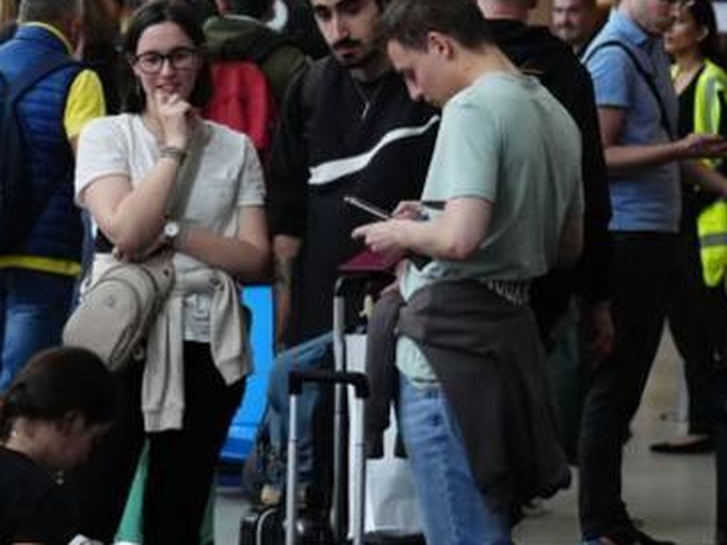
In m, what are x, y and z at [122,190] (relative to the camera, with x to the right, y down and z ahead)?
(-0.51, -0.17, 6.19)

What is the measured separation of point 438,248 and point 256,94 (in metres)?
3.40

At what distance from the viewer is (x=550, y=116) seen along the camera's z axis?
17.3 ft

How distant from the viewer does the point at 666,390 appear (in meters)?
12.6

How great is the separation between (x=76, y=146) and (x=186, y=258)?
733mm

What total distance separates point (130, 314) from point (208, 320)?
0.64 feet

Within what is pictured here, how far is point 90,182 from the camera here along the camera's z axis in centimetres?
622

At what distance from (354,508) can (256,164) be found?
1181mm

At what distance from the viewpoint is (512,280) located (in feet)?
17.1

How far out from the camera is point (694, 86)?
9.56 metres

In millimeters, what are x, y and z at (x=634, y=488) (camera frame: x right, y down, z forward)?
(880, 705, 9666)

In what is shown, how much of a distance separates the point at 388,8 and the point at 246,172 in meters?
1.06

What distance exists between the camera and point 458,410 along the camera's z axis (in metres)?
5.11

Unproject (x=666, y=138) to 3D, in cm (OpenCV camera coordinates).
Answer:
(82, -36, 806)

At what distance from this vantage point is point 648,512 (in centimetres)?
916

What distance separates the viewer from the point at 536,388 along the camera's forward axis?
5.20m

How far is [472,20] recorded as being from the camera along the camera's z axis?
17.4 ft

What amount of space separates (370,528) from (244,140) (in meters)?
1.21
